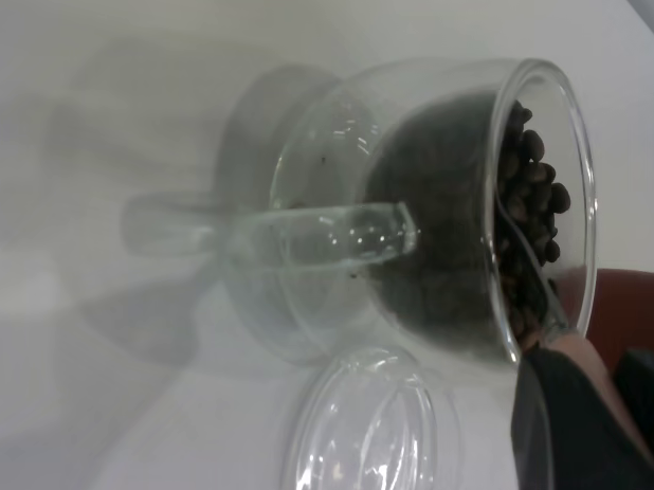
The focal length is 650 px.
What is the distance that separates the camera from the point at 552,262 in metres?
0.198

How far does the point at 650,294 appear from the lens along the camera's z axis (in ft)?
1.162

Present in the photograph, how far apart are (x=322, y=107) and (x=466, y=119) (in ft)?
0.244

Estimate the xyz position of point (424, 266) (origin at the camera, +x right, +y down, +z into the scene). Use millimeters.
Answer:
(25, 5, 163)

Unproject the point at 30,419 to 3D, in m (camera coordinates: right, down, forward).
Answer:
(-0.067, 0.039, 0.148)

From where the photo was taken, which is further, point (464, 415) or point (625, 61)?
point (625, 61)

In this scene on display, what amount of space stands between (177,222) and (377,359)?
0.110 meters

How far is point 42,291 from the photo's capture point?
0.150 metres

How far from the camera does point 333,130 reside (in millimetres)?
226

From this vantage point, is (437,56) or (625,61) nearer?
(437,56)

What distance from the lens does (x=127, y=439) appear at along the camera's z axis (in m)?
0.168

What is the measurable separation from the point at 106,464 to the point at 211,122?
0.096 metres

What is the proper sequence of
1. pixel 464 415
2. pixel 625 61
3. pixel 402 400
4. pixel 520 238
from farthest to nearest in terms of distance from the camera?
pixel 625 61 → pixel 464 415 → pixel 402 400 → pixel 520 238

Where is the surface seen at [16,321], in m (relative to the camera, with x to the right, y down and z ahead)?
(-0.068, 0.017, 0.145)

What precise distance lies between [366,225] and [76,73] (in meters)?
0.078

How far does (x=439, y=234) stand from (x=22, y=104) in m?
0.100

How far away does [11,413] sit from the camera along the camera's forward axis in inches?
5.70

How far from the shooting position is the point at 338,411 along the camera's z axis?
9.33 inches

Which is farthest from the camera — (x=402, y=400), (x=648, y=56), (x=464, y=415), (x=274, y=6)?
(x=648, y=56)

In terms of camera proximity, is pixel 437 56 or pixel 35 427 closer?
pixel 35 427

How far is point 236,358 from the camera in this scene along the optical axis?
198 millimetres

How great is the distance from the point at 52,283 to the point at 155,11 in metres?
0.076

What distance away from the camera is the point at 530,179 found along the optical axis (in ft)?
0.598
